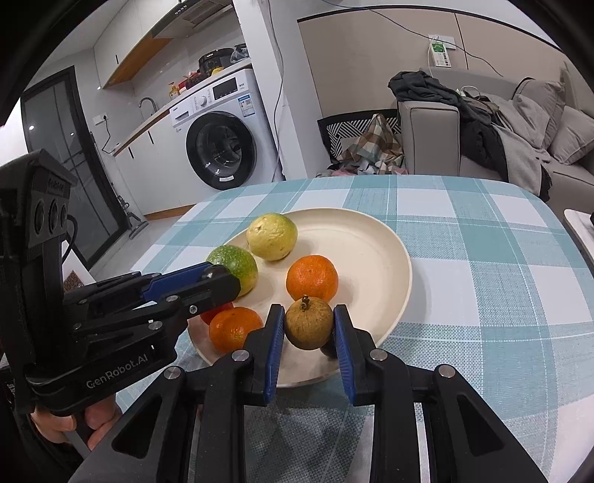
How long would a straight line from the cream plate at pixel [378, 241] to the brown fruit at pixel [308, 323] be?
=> 13cm
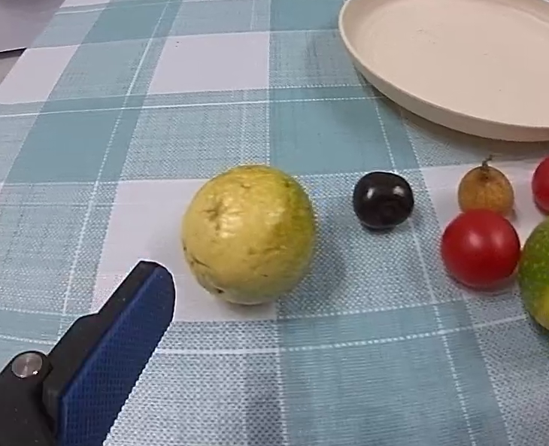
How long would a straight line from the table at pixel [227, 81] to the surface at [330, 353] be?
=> 18cm
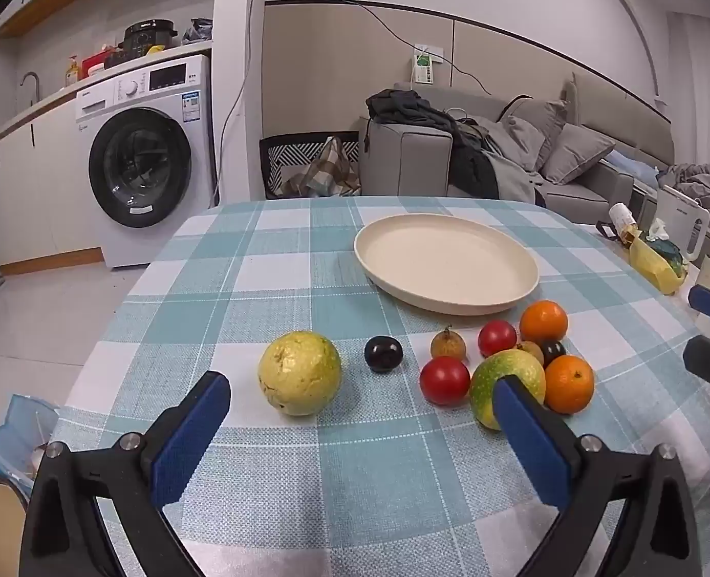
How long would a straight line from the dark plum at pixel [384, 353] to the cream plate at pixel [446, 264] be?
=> 16cm
